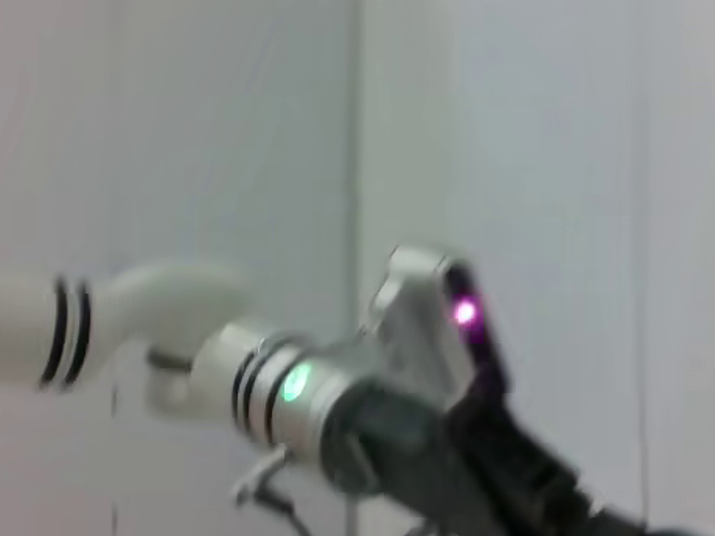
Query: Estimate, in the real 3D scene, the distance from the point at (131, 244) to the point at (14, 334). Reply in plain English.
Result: The direct distance between the point at (131, 244) and the point at (14, 334) works out to 0.920 m.
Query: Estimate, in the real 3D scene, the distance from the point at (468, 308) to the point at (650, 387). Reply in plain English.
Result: The direct distance between the point at (468, 308) and the point at (650, 387) works out to 0.323 m.
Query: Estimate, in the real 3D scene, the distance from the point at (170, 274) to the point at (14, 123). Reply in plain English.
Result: The direct distance between the point at (170, 274) and the point at (14, 123) works out to 0.952 m.
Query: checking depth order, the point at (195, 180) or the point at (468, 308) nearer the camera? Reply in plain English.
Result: The nearer to the camera, of the point at (195, 180) and the point at (468, 308), is the point at (468, 308).
